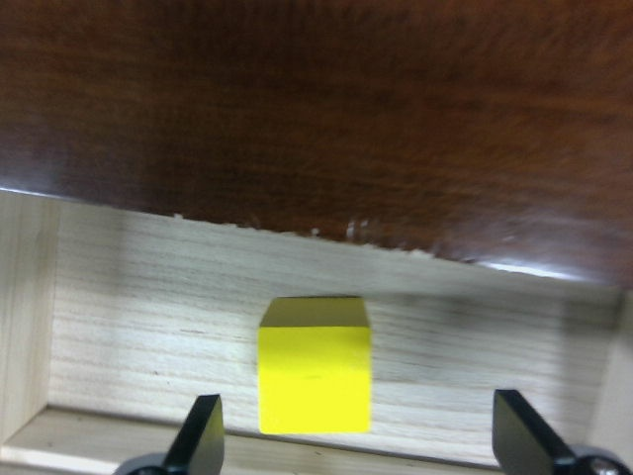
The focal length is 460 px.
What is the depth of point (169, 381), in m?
0.255
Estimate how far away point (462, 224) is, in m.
0.154
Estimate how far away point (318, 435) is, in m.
0.258
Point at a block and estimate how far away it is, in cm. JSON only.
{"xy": [315, 340], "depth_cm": 20.1}
